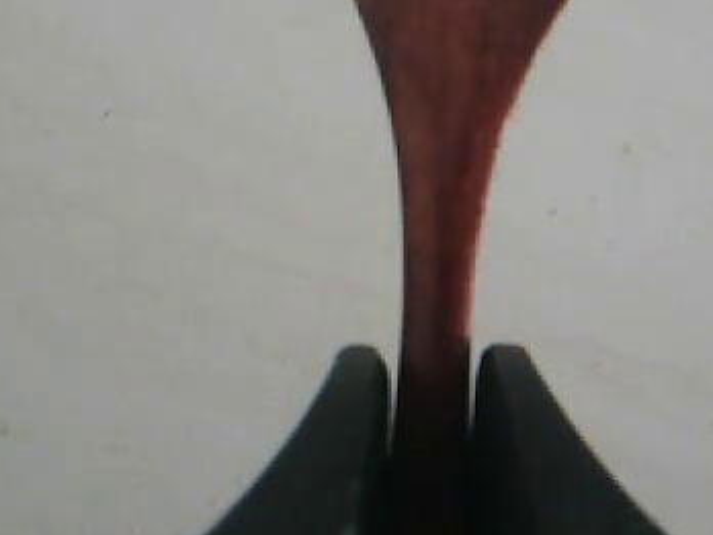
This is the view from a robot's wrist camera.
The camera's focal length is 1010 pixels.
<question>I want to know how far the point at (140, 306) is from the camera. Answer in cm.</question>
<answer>31.7 cm.</answer>
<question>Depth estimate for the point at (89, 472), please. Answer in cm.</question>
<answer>32.8 cm.</answer>
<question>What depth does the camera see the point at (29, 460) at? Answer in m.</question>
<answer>0.325 m.</answer>
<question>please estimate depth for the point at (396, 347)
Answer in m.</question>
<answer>0.328 m.</answer>
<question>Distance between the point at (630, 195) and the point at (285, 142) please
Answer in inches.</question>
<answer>4.4 in.</answer>
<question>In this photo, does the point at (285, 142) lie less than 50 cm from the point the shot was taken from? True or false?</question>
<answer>True.</answer>
